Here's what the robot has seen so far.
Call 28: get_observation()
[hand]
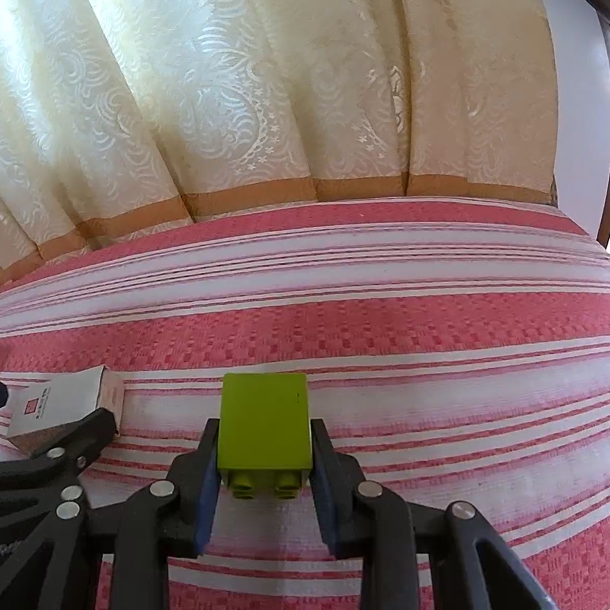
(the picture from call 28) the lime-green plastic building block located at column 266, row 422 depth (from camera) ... 10.5 centimeters.
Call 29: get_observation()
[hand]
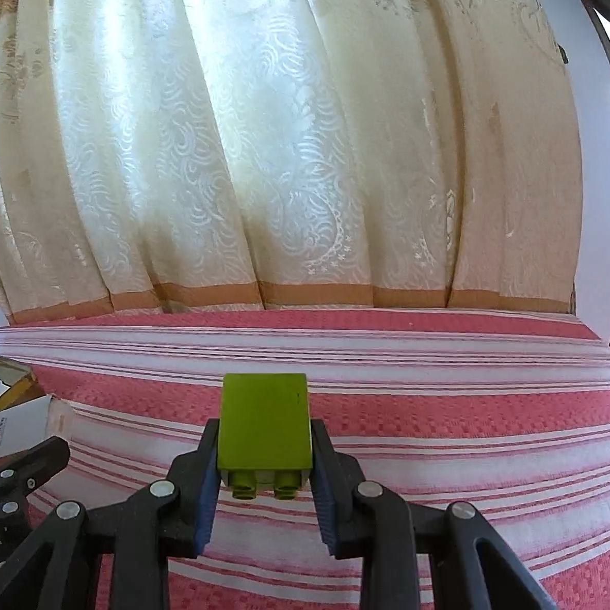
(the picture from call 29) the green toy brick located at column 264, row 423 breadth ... 3.1 centimeters.
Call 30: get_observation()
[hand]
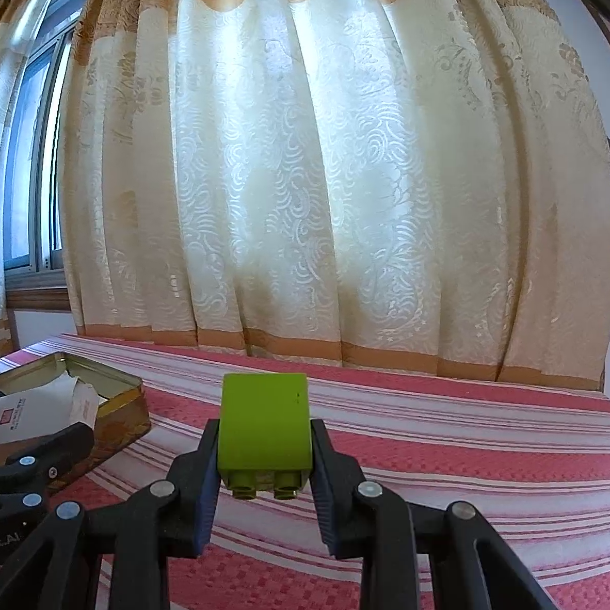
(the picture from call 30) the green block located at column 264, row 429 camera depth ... 10.4 centimeters.
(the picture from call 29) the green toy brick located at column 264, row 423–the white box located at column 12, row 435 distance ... 15.6 centimeters.
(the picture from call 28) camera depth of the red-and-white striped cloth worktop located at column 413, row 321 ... 18.1 centimeters.
